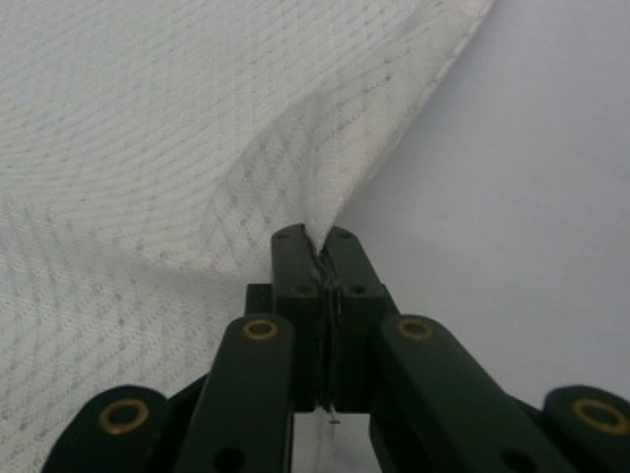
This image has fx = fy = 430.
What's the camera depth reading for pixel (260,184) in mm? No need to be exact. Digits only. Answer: 127
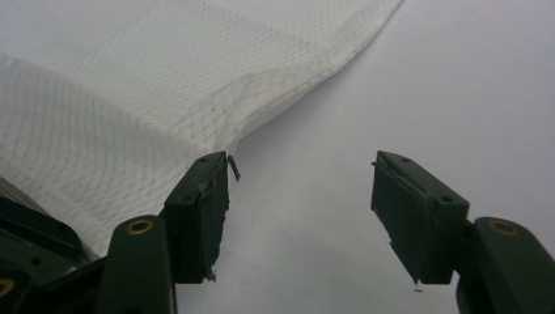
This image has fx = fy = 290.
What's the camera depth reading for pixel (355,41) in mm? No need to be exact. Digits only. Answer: 239
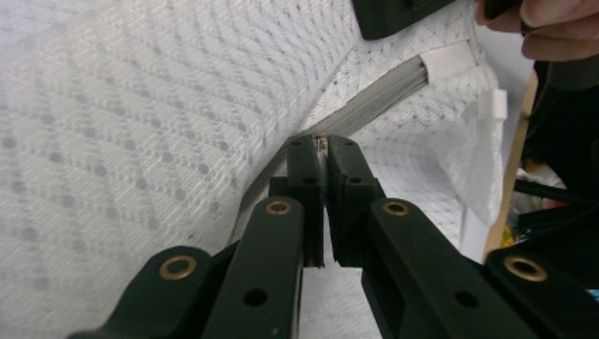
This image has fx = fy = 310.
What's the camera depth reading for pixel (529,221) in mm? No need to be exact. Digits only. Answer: 1297
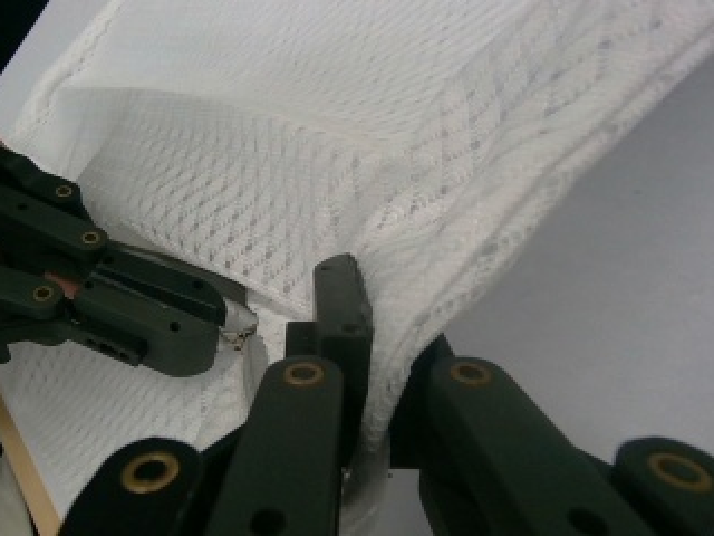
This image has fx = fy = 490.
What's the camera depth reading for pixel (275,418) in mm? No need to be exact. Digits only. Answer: 61
